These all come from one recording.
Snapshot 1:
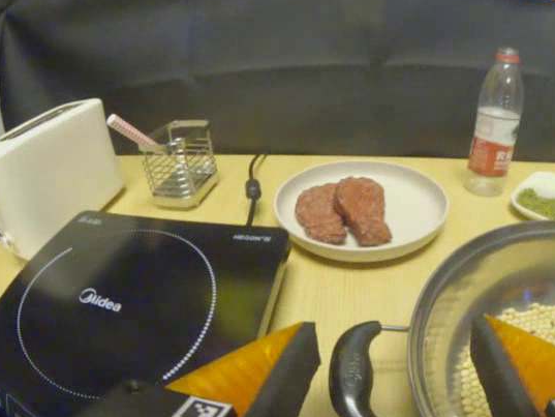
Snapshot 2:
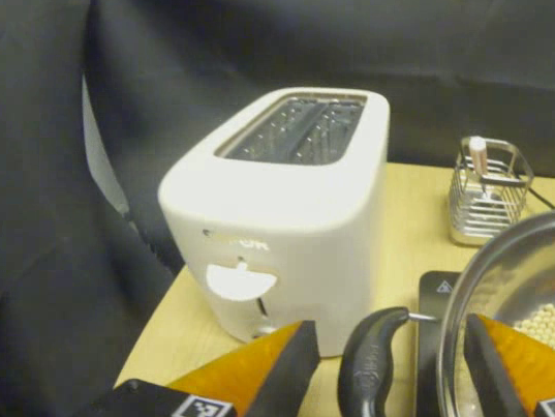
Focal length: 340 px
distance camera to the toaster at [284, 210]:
163 mm
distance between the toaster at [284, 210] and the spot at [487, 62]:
429 mm
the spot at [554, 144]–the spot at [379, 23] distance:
376 mm
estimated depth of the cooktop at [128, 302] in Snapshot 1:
241 mm
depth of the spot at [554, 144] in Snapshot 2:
398 mm
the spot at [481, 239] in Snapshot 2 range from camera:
320 mm
